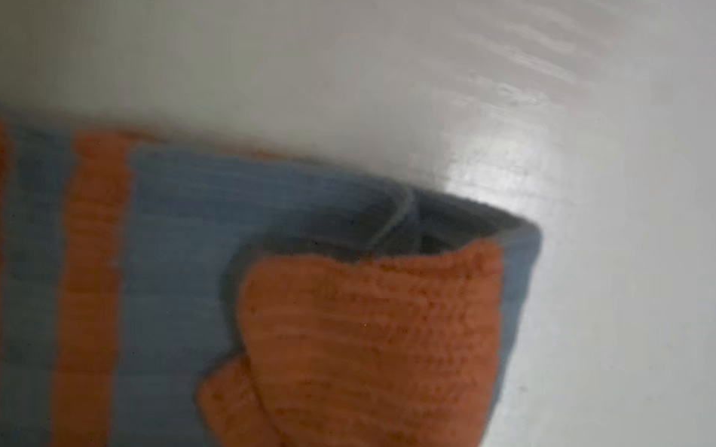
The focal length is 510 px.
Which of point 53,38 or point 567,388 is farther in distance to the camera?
point 567,388

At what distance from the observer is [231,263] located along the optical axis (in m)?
0.089

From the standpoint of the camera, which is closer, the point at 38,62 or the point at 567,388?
the point at 38,62

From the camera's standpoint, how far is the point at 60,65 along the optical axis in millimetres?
86

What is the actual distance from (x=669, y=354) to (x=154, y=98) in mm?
120

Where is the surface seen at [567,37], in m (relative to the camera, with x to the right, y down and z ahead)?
(0.041, -0.034, 0.098)

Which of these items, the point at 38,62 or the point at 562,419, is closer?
the point at 38,62

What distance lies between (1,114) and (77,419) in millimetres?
50

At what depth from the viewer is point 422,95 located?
0.095 metres

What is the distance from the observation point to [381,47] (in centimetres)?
9.3

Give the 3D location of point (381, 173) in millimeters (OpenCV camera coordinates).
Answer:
(5, -9, 96)

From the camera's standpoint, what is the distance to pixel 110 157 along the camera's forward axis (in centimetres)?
8.2

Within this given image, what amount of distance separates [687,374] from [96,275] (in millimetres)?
127

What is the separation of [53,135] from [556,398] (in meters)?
0.108

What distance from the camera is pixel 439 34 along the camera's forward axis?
94 mm

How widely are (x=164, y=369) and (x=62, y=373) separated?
1.6cm

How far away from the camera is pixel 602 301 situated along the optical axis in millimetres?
108

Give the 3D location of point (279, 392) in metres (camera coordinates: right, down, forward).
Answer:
(-0.013, 0.027, 0.085)

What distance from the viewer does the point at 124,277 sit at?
3.42 inches

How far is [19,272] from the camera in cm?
8.5

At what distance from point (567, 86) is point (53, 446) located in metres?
0.114
